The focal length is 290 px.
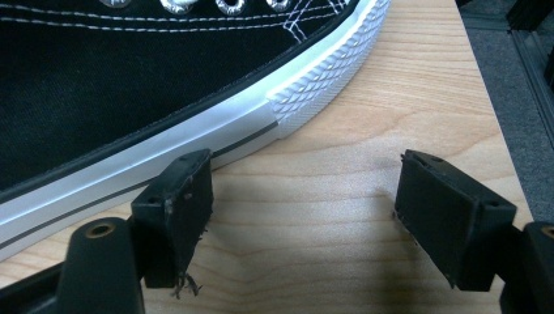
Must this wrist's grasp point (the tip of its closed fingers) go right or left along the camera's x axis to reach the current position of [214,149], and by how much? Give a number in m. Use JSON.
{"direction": "left", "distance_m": 0.031}

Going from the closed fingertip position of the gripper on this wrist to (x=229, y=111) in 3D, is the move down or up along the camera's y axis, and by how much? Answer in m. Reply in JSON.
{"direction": "up", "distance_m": 0.021}

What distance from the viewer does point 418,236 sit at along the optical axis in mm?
81

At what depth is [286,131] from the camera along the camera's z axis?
0.12 metres

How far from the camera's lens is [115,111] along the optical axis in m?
0.08

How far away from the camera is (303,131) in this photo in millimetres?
121

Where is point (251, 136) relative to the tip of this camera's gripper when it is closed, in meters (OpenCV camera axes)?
(-0.018, -0.014, -0.006)

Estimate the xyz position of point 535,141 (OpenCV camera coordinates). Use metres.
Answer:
(0.704, -0.040, 0.768)

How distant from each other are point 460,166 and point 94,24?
134 mm

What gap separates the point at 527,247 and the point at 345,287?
51 millimetres

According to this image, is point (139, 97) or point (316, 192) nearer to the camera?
point (139, 97)

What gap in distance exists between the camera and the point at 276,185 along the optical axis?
110 mm

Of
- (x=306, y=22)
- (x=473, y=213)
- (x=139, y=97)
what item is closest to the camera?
(x=473, y=213)

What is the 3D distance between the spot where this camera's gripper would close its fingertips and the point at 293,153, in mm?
9

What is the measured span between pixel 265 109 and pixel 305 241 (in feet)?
0.16

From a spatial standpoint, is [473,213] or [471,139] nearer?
[473,213]

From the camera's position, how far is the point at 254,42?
0.10 metres

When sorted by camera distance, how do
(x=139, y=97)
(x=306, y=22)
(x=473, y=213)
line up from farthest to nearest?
(x=306, y=22)
(x=139, y=97)
(x=473, y=213)

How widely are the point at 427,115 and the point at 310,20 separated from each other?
6.6cm

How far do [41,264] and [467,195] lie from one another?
0.13 meters

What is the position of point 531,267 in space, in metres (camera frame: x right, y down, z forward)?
(0.049, 0.022, 0.055)

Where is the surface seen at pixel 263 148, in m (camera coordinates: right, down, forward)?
(-0.005, -0.003, 0.118)

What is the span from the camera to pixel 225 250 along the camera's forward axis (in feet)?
0.32

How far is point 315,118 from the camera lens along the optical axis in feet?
0.41

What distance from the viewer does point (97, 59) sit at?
0.08 metres

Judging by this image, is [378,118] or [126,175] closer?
[126,175]
